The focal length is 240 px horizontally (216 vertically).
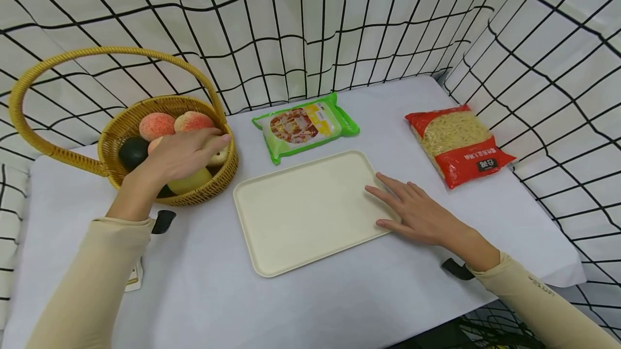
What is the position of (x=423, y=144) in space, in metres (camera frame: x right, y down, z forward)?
(0.243, -0.079, 0.562)

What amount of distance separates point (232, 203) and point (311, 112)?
0.286 metres

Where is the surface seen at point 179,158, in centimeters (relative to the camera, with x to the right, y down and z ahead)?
(-21.2, -2.6, 35.3)

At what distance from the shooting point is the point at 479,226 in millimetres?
482

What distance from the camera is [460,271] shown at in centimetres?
41.7

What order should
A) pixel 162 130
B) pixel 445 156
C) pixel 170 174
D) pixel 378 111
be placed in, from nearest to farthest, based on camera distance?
pixel 170 174
pixel 162 130
pixel 445 156
pixel 378 111

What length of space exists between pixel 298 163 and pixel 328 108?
172mm

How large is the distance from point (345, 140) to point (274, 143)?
17.0cm

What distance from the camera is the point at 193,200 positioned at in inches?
17.70

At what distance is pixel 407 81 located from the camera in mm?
666

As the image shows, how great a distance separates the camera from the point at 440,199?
507mm

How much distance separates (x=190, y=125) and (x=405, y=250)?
503mm

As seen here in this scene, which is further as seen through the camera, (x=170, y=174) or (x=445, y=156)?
(x=445, y=156)

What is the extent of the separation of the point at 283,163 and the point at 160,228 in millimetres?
262

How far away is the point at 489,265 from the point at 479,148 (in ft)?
0.955

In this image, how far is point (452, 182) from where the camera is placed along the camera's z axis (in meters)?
0.509

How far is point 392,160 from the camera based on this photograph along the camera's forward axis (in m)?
0.546

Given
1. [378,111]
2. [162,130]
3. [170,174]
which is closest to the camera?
[170,174]

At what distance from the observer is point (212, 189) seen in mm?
452

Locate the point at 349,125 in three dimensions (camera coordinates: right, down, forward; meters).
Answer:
(0.068, -0.128, 0.559)

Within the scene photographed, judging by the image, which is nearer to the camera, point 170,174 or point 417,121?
point 170,174

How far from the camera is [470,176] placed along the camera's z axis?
51.3 centimetres
